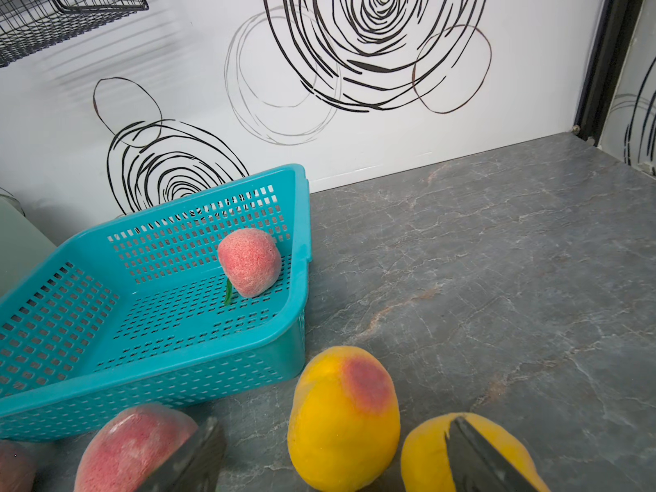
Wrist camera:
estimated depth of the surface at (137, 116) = 52.7 cm
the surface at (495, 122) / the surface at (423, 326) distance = 40.5 cm
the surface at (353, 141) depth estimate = 51.6 cm
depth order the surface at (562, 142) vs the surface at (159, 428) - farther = The surface at (562, 142)
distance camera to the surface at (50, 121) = 54.2 cm
